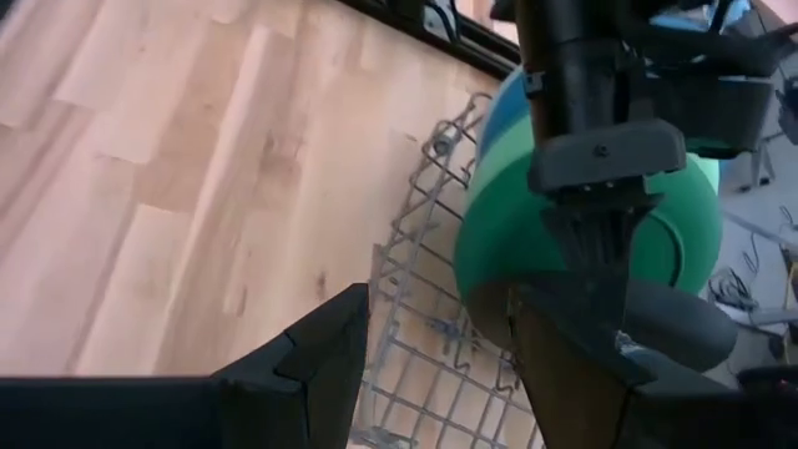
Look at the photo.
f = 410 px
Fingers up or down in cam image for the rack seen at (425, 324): Down.
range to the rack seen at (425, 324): 44 centimeters.
